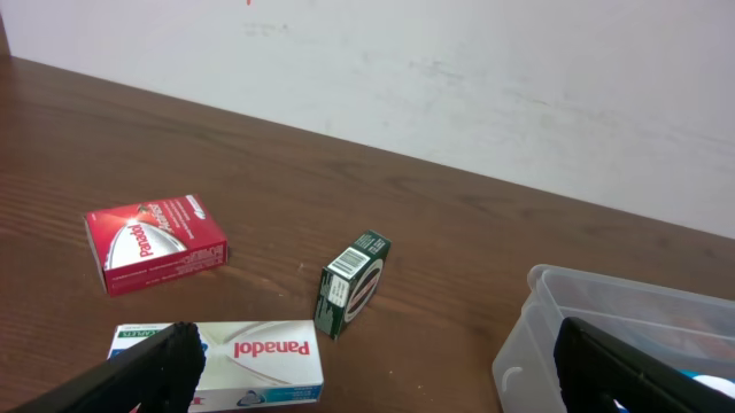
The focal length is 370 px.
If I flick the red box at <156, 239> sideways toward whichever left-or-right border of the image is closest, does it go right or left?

Left

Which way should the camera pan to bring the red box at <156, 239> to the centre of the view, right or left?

Left

